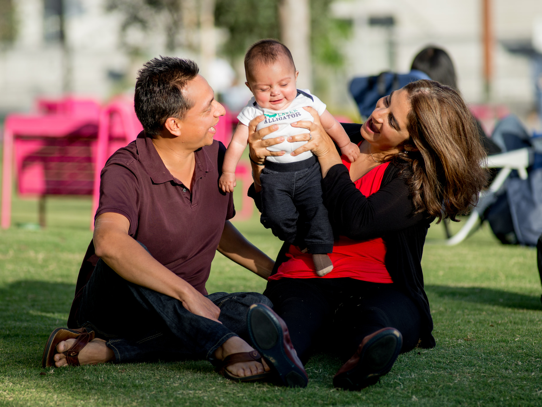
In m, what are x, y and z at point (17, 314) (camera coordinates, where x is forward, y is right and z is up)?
(6.96, -1.35, -0.59)

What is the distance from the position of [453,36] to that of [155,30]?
18402 mm

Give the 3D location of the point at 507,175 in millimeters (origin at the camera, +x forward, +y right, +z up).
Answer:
(11218, 2050, 242)

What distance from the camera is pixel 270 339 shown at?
426cm

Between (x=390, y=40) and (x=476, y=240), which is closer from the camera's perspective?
(x=476, y=240)

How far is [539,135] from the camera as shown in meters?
11.2

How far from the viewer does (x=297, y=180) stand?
543cm

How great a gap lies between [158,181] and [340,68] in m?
54.1

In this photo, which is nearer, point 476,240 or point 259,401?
point 259,401

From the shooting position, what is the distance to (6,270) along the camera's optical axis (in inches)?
358

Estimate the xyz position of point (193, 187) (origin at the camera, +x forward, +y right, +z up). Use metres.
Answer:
(5.41, -0.32, 0.07)

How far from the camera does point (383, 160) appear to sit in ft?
18.3

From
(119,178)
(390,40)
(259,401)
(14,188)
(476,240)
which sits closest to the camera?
(259,401)

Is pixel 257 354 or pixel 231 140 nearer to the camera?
pixel 257 354

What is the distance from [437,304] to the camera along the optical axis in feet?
24.6

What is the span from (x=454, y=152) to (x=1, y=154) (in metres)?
29.8

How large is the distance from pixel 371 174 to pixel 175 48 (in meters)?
43.2

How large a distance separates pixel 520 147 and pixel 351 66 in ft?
145

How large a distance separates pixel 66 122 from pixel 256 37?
3249 cm

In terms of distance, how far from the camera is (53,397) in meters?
4.41

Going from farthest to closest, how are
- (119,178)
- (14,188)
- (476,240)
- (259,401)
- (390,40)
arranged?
1. (390,40)
2. (14,188)
3. (476,240)
4. (119,178)
5. (259,401)

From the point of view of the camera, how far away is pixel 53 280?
28.7 feet

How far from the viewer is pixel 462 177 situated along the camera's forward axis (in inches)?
208
